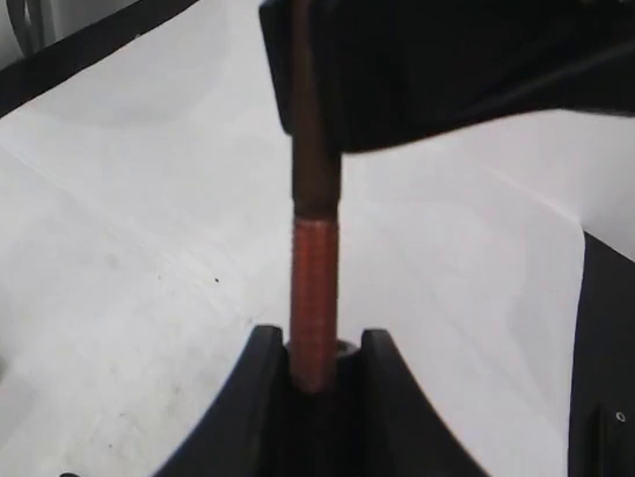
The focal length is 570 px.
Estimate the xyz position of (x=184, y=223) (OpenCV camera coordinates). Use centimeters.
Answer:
(-10.3, -1.2, 44.2)

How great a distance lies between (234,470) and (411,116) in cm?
5.7

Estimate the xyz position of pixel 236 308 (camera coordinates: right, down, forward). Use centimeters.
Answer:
(-5.6, 4.8, 39.9)

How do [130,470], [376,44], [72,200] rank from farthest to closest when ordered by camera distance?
[72,200] > [130,470] > [376,44]

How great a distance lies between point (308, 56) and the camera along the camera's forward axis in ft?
0.28

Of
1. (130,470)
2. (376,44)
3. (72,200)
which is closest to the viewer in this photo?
(376,44)

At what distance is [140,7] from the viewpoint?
0.65 meters

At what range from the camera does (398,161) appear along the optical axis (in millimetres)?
571

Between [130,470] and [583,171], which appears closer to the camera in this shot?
[130,470]

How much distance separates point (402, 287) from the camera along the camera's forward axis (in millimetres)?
454

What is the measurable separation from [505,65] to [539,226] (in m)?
0.50

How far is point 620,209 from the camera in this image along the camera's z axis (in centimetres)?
55.0

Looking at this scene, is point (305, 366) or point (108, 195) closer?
point (305, 366)

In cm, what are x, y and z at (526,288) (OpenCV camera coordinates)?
(17.8, 4.2, 49.3)

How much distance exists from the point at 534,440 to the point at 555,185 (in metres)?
0.28

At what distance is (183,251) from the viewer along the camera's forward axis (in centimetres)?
42.3

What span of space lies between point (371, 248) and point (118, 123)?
0.25m

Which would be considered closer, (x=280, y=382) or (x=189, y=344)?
(x=280, y=382)

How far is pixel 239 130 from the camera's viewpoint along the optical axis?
0.54 m

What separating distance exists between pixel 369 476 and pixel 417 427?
19mm

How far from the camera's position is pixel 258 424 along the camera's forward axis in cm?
8.2

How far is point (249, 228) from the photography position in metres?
0.46
